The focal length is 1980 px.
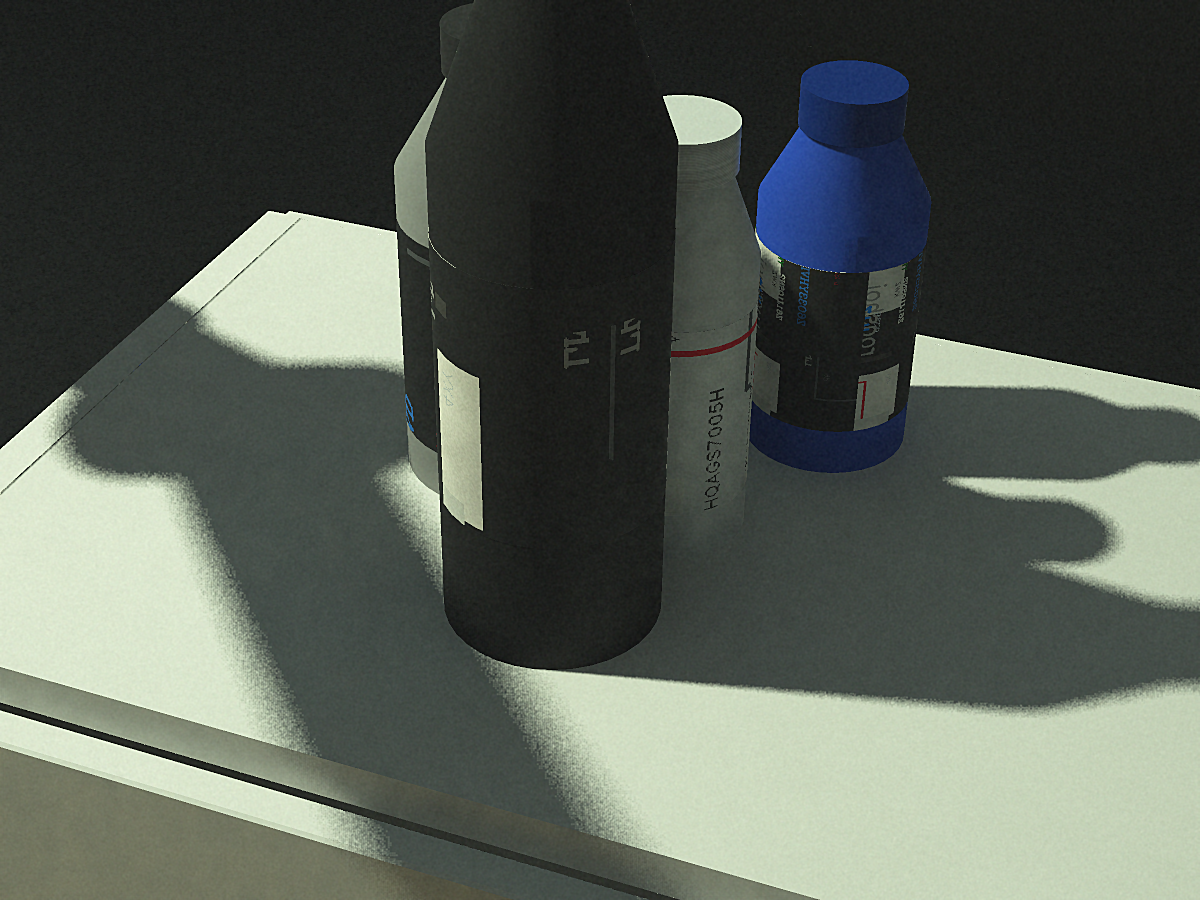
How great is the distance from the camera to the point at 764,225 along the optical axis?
22.37 inches

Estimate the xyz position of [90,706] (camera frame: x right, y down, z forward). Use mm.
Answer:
(-133, 67, 514)

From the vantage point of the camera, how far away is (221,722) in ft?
1.65

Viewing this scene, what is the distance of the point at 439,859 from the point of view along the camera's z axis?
48.5cm

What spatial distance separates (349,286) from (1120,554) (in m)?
0.28

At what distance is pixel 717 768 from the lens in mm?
491

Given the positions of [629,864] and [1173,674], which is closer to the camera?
[629,864]

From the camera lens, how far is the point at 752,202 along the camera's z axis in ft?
10.36

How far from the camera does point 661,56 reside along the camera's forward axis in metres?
3.63

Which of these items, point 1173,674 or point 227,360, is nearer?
point 1173,674

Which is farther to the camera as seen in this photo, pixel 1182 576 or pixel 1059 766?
pixel 1182 576

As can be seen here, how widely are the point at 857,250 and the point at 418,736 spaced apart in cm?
18.3

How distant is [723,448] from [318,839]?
0.15m

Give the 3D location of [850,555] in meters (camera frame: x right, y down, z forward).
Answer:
(0.071, 0.030, 0.563)

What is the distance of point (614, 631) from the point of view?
20.47 inches

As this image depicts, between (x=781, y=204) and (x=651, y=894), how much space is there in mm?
244

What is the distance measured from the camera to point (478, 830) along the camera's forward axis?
485mm

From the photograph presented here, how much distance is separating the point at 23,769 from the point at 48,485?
0.10 m

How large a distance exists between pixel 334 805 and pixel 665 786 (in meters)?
0.24

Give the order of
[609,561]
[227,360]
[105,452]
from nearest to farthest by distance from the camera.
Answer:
1. [609,561]
2. [105,452]
3. [227,360]

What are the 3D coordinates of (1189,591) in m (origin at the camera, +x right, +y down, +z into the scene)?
(0.164, 0.039, 0.551)

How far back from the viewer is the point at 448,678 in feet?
1.70

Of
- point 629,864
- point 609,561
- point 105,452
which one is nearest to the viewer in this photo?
point 629,864
